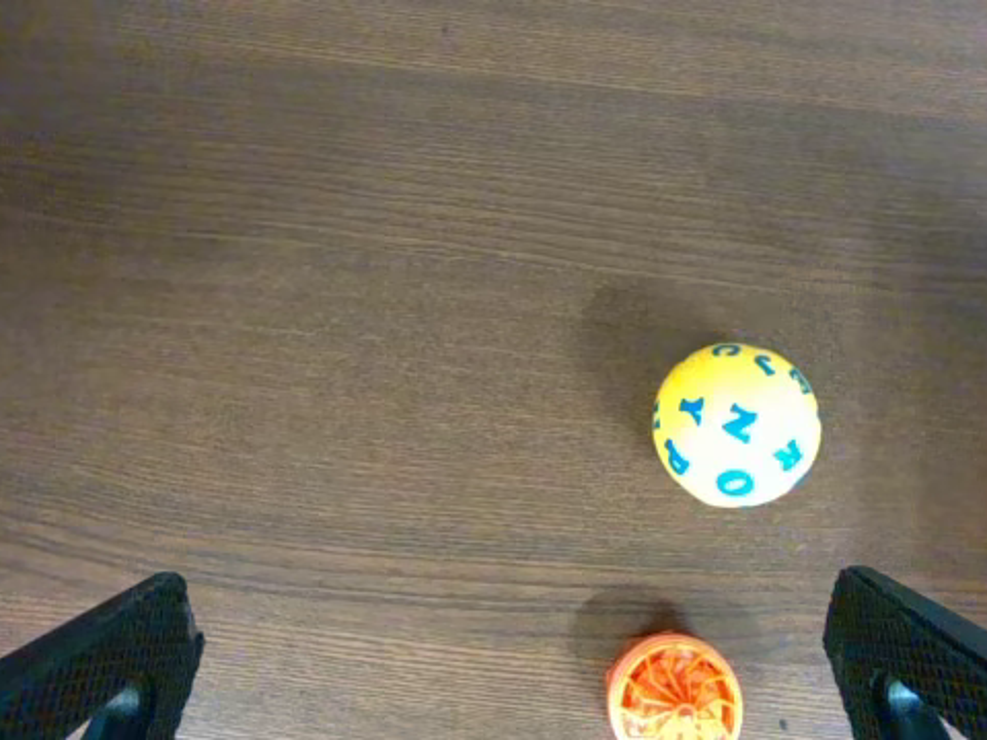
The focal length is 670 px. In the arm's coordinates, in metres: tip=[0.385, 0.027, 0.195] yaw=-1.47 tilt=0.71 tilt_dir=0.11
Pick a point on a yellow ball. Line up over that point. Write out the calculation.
Yellow ball: at (737, 428)
Where the gripper would land: (518, 566)
Gap right in the image ≈ 0.080 m
Gap up in the image ≈ 0.051 m
Image right, in the arm's axes = (cos(yaw), sin(yaw)) = (cos(-1.47), sin(-1.47)) = (0.101, -0.995)
Image up, in the arm's axes = (-sin(yaw), cos(yaw)) = (0.995, 0.101)
Move = gap right · image right + gap up · image up = 0.080 · (0.101, -0.995) + 0.051 · (0.995, 0.101) = (0.059, -0.074) m
New position = tip + move = (0.385, 0.027) + (0.059, -0.074) = (0.444, -0.047) m
Length of the move = √(0.059² + (-0.074)²) = 0.095 m
Lined up before moving (within 0.02 m)? 0.095 ≥ 0.02, so no
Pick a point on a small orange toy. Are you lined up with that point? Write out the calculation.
Small orange toy: at (673, 687)
Where the gripper would land: (518, 566)
Gap right in the image ≈ 0.061 m
Gap up in the image ≈ -0.044 m
Image right, in the arm's axes = (cos(yaw), sin(yaw)) = (cos(-1.47), sin(-1.47)) = (0.101, -0.995)
Image up, in the arm's axes = (-sin(yaw), cos(yaw)) = (0.995, 0.101)
Move = gap right · image right + gap up · image up = 0.061 · (0.101, -0.995) + (-0.044) · (0.995, 0.101) = (-0.038, -0.065) m
New position = tip + move = (0.385, 0.027) + (-0.038, -0.065) = (0.347, -0.038) m
Length of the move = √((-0.038)² + (-0.065)²) = 0.075 m
Lined up (within 0.02 m)? 0.075 ≥ 0.02, so no
